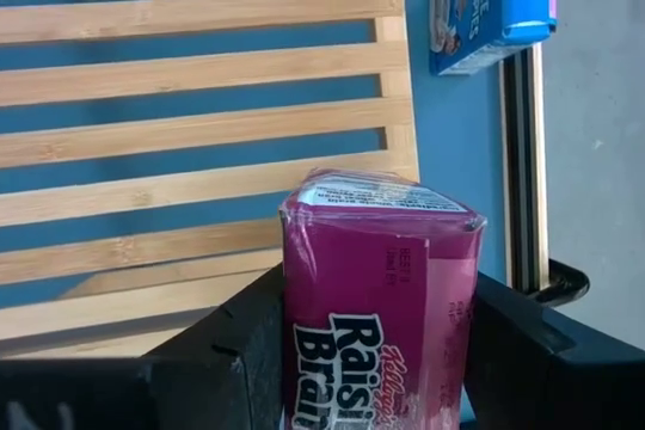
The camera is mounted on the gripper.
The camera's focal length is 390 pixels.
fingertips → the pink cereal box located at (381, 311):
1.2 inches
